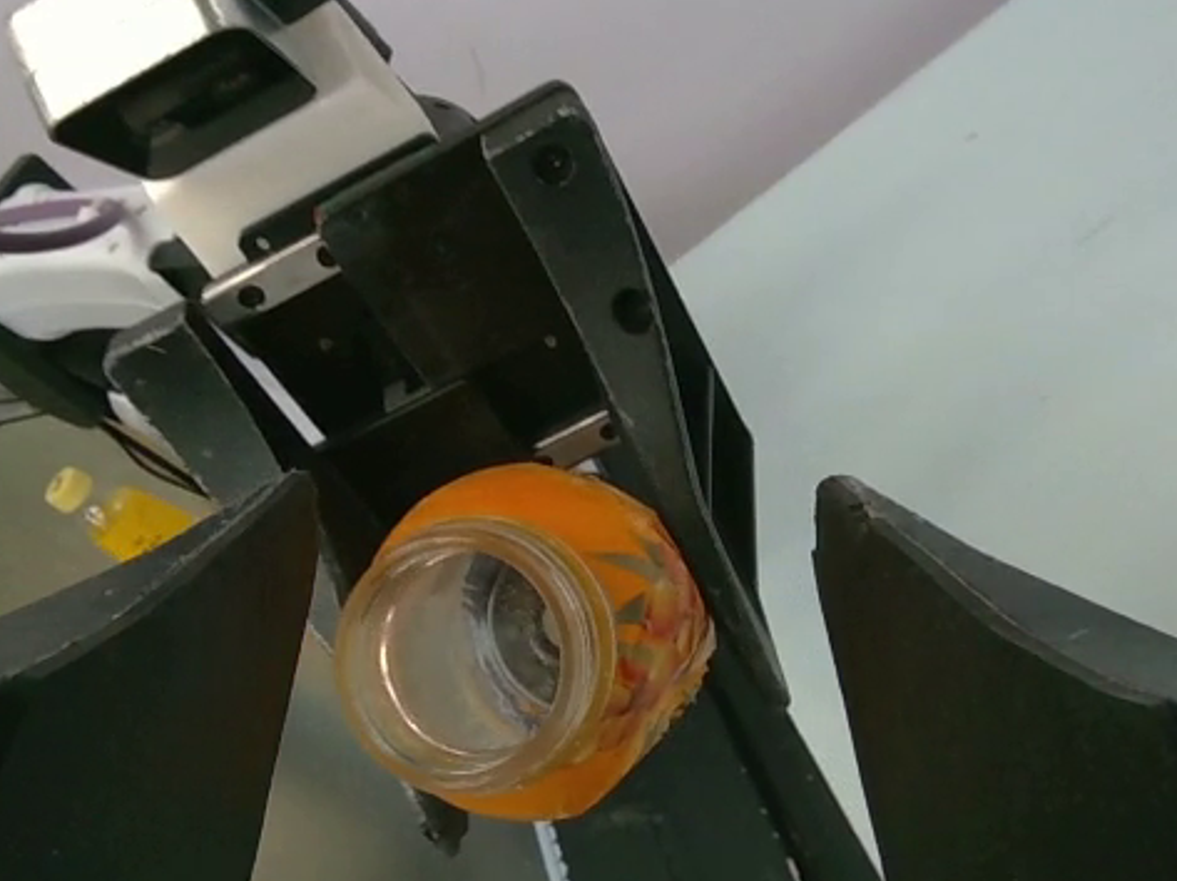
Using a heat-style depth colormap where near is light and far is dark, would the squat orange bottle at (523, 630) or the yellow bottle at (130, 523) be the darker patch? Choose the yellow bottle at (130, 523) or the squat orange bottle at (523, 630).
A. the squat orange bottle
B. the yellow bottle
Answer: B
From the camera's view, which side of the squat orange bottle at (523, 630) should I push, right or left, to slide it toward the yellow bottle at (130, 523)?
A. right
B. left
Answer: A
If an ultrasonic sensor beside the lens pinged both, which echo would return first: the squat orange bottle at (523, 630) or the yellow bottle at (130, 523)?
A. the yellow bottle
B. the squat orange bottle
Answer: B
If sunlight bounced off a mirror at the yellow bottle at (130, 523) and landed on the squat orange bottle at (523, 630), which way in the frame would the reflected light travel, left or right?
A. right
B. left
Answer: A
